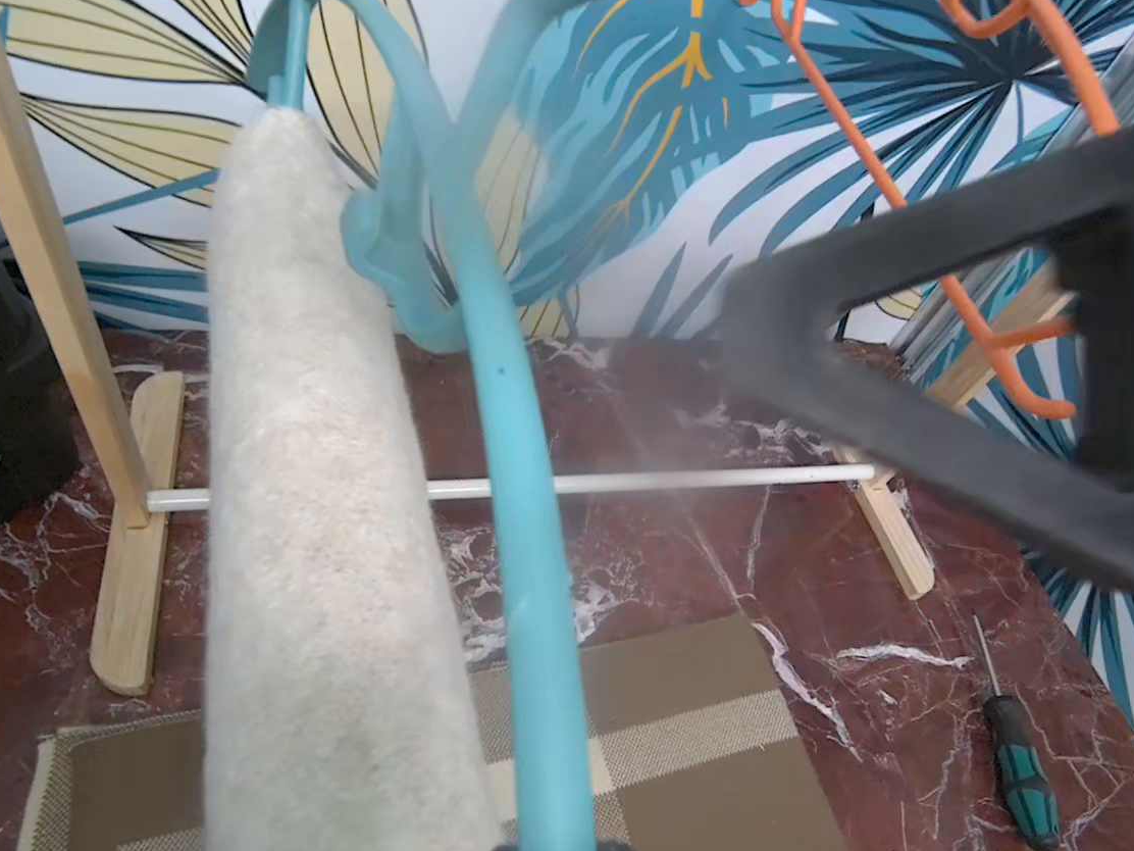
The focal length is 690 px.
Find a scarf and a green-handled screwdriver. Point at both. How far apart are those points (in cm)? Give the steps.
Scarf: pixel (322, 508), depth ≈ 16.5 cm
Green-handled screwdriver: pixel (1021, 773), depth ≈ 48.9 cm
Offset across the image ≈ 43.1 cm
Depth offset = 48.9 − 16.5 = 32.4 cm
Straight-line distance = √(offset across the image² + depth offset²) = √(43.1² + 32.4²) = 53.9 cm
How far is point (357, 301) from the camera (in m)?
0.210
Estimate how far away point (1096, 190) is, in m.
0.093
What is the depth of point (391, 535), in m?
0.167
